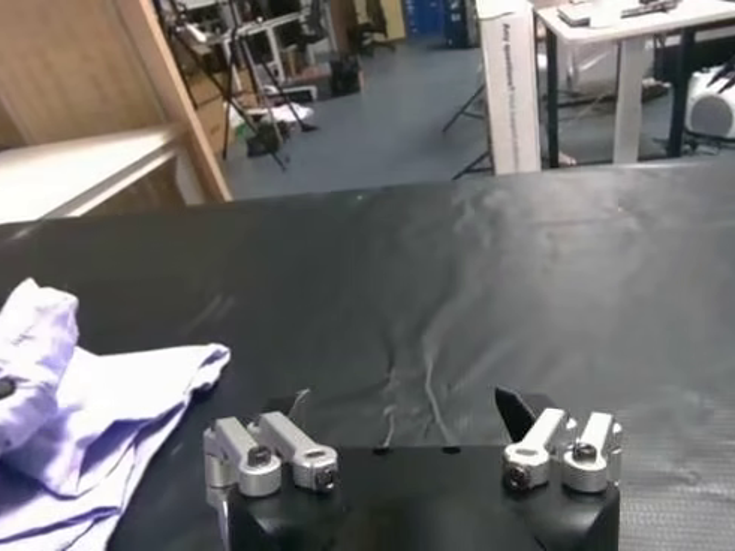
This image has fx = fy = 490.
Could you check which is nearer to the camera, point column 354, row 172 or point column 598, row 502?
=> The nearer one is point column 598, row 502.
Distance from camera to point column 151, row 328: does it exceed 20 centimetres?
=> Yes
Let me know how far beyond point column 113, row 26 point column 274, row 162 sits along the viewing direction.
=> The gap is 212 centimetres.
